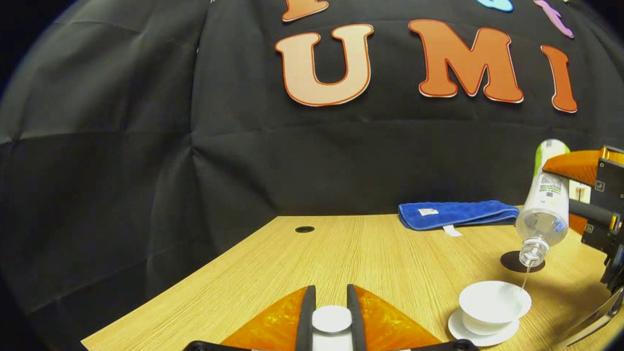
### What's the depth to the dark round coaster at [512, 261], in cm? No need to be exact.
Maybe 28 cm.

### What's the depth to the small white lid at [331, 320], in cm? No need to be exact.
Maybe 10 cm.

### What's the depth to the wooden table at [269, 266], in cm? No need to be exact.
Maybe 42 cm.

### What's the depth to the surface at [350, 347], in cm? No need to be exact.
Maybe 8 cm.

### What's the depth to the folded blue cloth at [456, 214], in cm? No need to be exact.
Maybe 55 cm.

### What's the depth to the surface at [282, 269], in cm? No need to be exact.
Maybe 41 cm.

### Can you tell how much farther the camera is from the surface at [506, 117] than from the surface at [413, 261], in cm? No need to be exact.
That's about 11 cm.

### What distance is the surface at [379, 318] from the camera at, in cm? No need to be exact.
Close to 9 cm.

